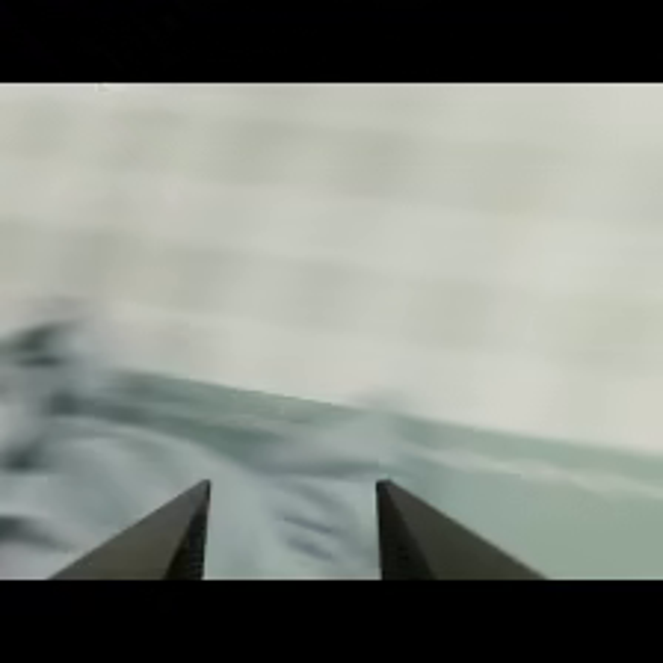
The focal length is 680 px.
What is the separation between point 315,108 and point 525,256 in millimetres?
139

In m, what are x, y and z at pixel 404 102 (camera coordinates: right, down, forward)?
(0.061, -0.139, 0.355)

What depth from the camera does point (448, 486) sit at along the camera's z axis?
1.126ft

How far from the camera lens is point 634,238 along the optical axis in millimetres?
318

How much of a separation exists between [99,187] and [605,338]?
29.6cm

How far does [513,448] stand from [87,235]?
10.79 inches

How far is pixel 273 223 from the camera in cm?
37.6

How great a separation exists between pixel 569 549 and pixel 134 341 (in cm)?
25.6

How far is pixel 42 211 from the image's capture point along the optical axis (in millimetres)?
425

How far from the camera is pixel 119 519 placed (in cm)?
39.2

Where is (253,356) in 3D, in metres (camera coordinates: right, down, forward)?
(-0.019, -0.007, 0.377)

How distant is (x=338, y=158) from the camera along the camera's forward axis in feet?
1.200

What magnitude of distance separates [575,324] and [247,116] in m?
0.210

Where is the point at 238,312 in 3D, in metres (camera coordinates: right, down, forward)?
(-0.028, -0.032, 0.381)

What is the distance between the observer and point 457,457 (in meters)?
0.343

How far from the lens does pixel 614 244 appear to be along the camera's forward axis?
12.66 inches

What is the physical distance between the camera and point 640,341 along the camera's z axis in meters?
0.318

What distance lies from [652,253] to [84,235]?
31.0 cm
